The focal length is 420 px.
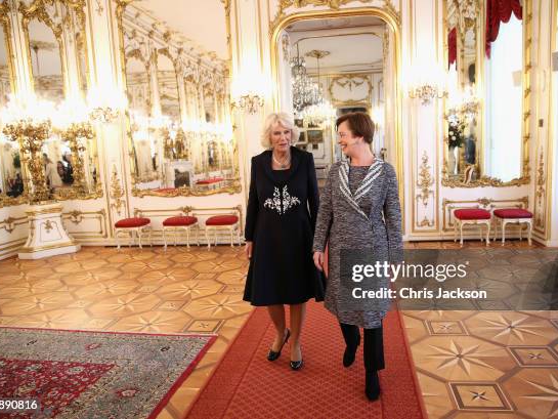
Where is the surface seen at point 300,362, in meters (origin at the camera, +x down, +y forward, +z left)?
(0.99, 2.70, -0.14)

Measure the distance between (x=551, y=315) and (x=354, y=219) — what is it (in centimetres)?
235

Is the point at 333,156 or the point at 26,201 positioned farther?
the point at 333,156

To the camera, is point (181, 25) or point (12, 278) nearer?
point (12, 278)

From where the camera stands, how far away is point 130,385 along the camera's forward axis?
2.66m

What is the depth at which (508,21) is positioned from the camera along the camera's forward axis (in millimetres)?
5874

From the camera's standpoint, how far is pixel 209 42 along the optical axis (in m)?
6.60

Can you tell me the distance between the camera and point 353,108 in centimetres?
1414

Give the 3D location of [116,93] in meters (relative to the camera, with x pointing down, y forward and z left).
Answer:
(-1.89, 6.85, 2.66)

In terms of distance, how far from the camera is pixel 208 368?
9.30 ft

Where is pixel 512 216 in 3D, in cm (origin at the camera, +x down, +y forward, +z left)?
(10, 563, -317)

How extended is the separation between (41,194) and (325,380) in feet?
20.3

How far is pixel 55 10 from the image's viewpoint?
22.7ft

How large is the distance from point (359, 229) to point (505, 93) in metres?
5.31

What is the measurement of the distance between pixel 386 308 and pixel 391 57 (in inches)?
213

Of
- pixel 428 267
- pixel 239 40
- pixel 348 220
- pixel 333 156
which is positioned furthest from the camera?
pixel 333 156

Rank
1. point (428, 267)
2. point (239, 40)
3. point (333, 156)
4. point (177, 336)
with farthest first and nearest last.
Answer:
point (333, 156) > point (239, 40) > point (428, 267) > point (177, 336)

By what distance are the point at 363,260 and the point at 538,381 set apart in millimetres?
1344

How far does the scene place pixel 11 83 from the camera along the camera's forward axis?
694 centimetres

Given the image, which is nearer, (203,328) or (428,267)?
(203,328)

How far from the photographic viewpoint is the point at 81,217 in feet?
23.7

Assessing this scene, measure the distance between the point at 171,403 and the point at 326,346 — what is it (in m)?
1.13

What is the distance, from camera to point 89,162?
708 centimetres
